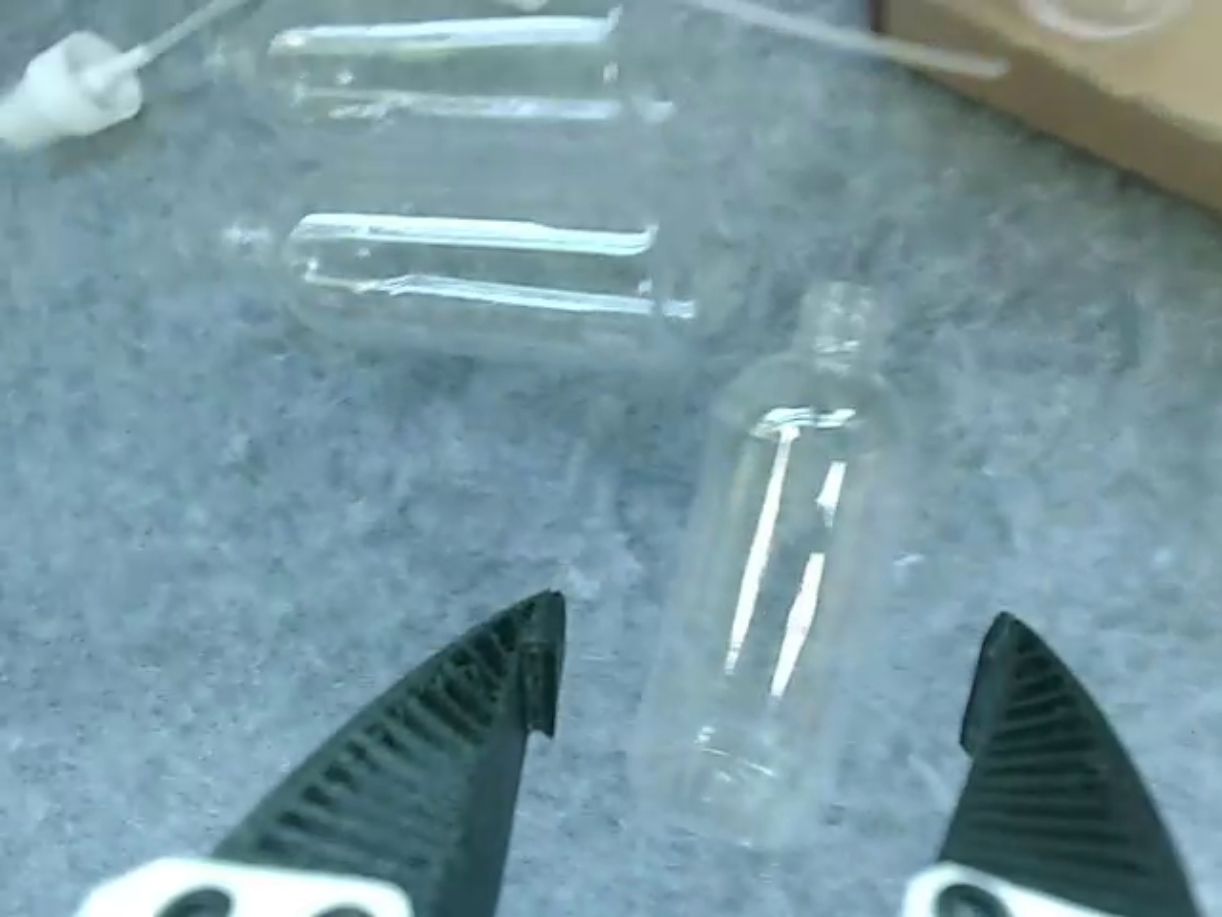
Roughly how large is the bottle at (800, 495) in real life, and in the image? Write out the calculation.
Physical size: about 13.2 cm
Opposite edges: (716, 836), (852, 287)
Apparent size = sqrt((852 - 716)^2 + (836 - 287)^2) = 566 px
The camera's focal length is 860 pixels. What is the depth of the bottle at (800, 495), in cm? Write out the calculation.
Depth = focal length * physical size / apparent size = 860 * 13.2 / 566 = 20.1 cm
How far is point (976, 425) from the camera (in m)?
0.18
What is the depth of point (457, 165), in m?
0.22
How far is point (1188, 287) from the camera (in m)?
0.17
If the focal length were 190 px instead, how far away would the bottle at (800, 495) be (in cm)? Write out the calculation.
Depth = focal length * physical size / apparent size = 190 * 13.2 / 566 = 4.4 cm
